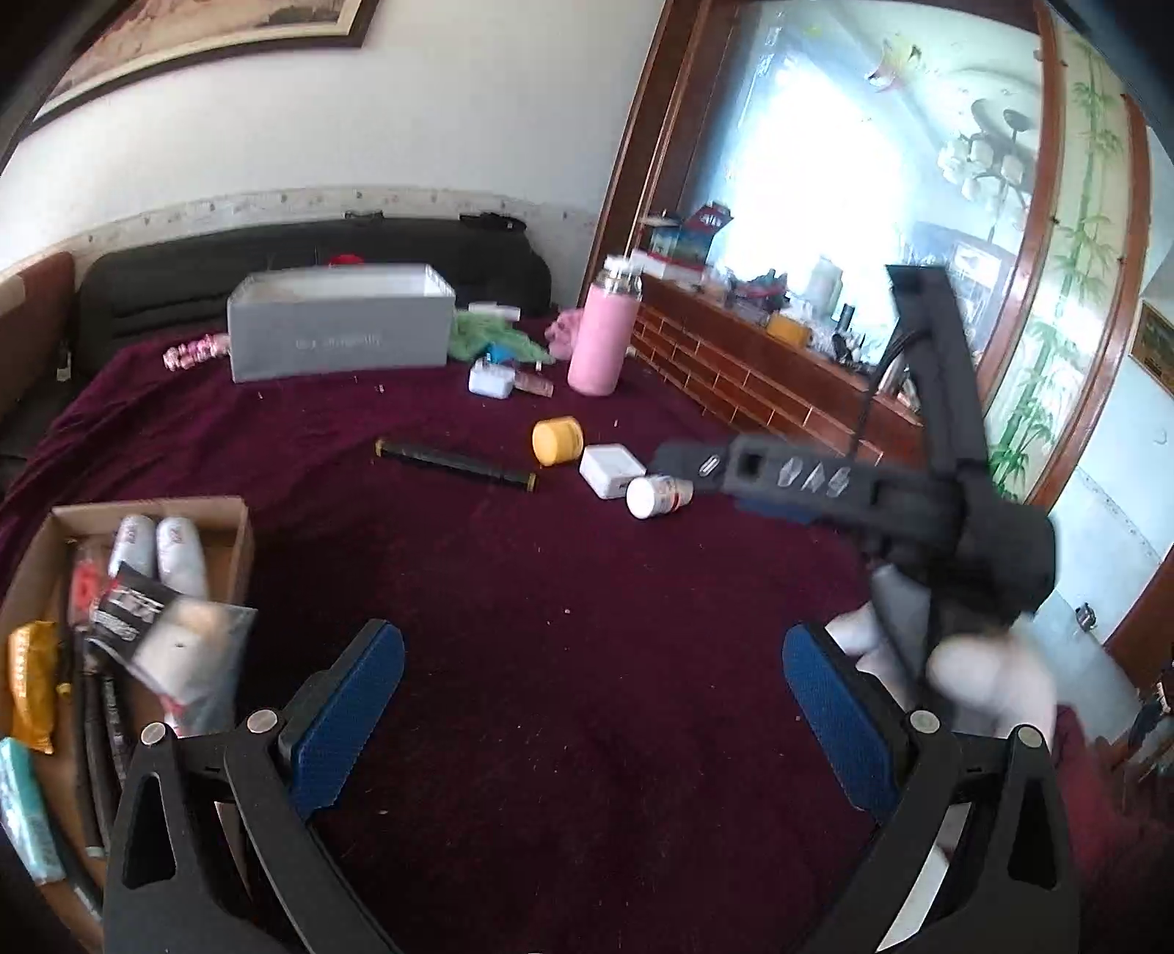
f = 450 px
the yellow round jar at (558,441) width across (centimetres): 4.8
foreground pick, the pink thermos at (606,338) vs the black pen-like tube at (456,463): black pen-like tube
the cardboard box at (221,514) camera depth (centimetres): 22.0
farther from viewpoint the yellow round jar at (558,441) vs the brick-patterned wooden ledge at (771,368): brick-patterned wooden ledge
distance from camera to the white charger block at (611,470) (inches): 15.5
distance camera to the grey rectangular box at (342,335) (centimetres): 43.6
